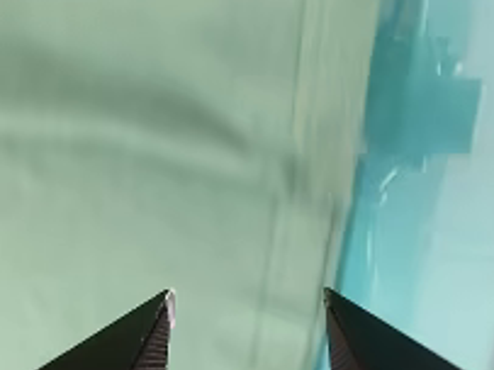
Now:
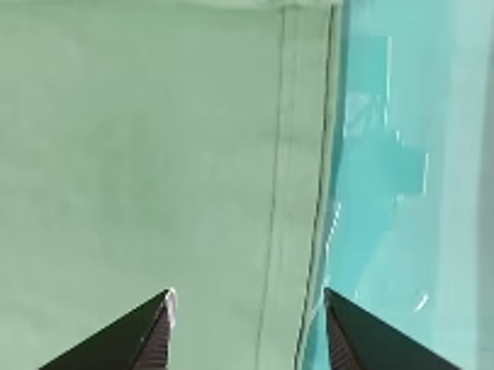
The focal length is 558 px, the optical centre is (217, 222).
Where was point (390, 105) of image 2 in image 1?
[399, 281]
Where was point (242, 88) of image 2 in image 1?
[229, 242]
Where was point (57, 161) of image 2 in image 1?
[20, 285]
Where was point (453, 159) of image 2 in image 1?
[463, 341]
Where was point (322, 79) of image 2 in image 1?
[323, 246]
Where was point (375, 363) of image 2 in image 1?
on the gripper
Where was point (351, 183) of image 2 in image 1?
hidden
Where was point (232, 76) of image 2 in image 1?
[218, 229]
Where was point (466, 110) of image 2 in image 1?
[485, 298]
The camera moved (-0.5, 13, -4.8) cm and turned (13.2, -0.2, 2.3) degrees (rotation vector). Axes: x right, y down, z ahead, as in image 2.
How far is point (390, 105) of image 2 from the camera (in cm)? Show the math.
Match in image 1: (399, 281)
Lens distortion: small
Without the rotation = (399, 281) rotated by (-13.2, 0.2, -2.3) degrees = (416, 409)
Disparity in y = 409 - 105 = 304 px
Pixels from centre = 409 - 222 = 187 px
Depth = (focal length * move down - pixels from centre * move ahead) / disparity = (558 * 13 - 187 * (-4.8)) / 304 = (7254 - (-897.6)) / 304 = 8151.6 / 304 = 26.8 cm
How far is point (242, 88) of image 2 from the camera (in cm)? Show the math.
Match in image 1: (229, 242)
Lens distortion: small
Without the rotation = (229, 242) rotated by (-13.2, 0.2, -2.3) degrees = (235, 374)
Disparity in y = 374 - 88 = 286 px
Pixels from centre = 374 - 222 = 152 px
Depth = (focal length * move down - pixels from centre * move ahead) / disparity = (558 * 13 - 152 * (-4.8)) / 286 = (7254 - (-729.6)) / 286 = 7983.6 / 286 = 27.9 cm
